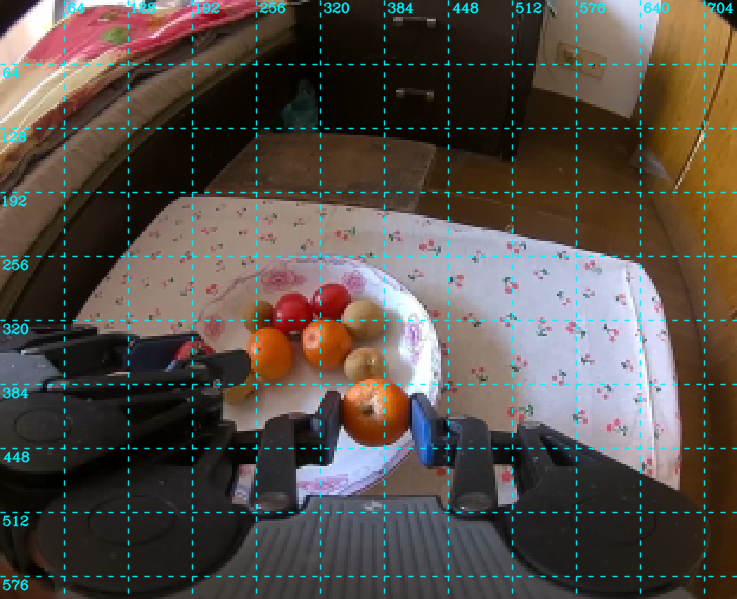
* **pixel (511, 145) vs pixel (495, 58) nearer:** pixel (495, 58)
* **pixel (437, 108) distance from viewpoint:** 73.2 centimeters
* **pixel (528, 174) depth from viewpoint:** 78.1 centimeters
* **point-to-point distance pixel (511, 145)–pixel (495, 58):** 24.7 centimeters
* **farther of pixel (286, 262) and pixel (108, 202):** pixel (108, 202)
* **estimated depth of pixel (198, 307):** 28.9 centimeters
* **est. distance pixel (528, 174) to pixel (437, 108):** 29.2 centimeters
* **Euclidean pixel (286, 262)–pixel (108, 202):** 30.2 centimeters
